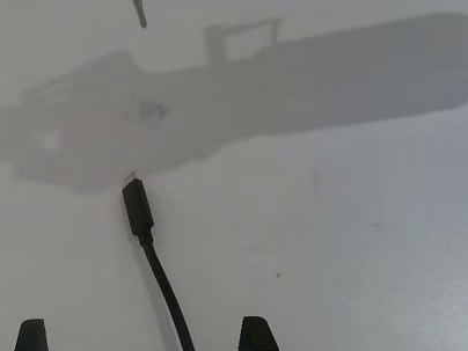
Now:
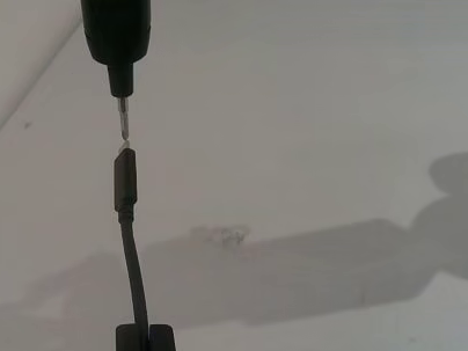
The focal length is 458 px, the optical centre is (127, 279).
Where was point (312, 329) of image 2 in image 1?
[252, 219]
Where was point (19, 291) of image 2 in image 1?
out of view
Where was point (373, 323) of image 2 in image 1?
[327, 207]
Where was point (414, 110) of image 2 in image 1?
out of view
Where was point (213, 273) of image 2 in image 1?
[130, 157]
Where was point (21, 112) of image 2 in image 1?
out of view
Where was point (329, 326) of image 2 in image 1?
[273, 213]
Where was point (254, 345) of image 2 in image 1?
[180, 244]
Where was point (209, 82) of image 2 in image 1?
out of view
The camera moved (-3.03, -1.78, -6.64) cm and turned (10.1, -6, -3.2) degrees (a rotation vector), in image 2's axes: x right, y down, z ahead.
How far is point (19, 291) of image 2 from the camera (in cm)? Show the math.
Same point in image 1: out of view, so can't triangulate
Depth: about 38.4 cm
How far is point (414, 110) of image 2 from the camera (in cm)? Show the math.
Same point in image 1: out of view, so can't triangulate
Depth: about 35.1 cm
